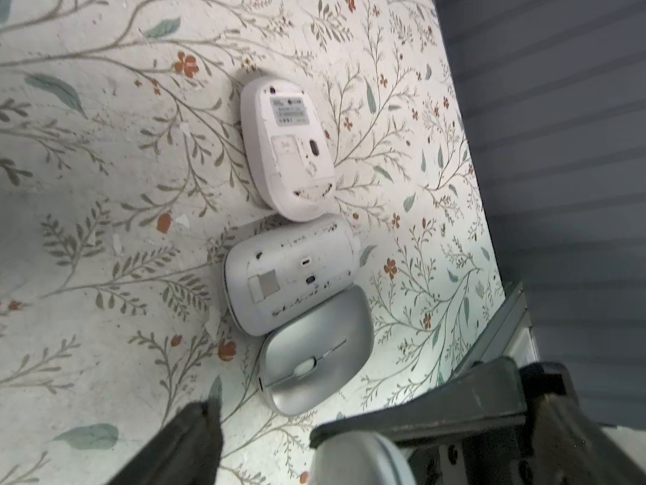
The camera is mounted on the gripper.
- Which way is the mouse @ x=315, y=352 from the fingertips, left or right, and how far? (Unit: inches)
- left: 1.5in
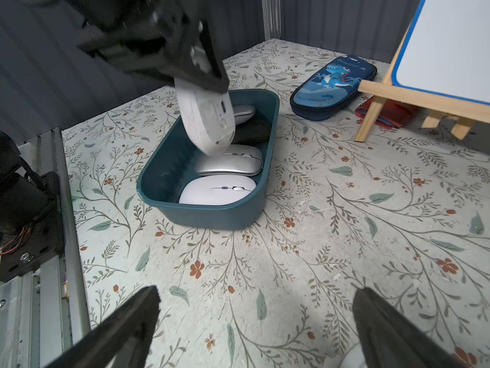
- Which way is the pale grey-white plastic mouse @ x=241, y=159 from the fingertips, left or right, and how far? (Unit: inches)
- left: 1.1in
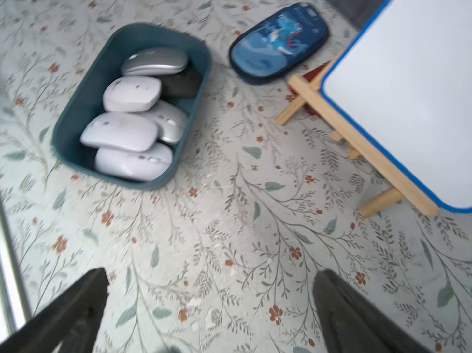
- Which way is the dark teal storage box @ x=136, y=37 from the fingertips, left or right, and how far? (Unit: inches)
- left: 5.1in
